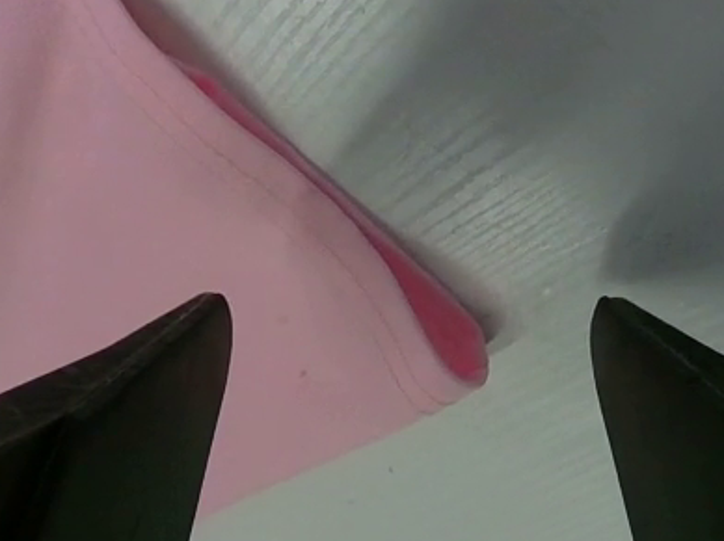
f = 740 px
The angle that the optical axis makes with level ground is 49 degrees.
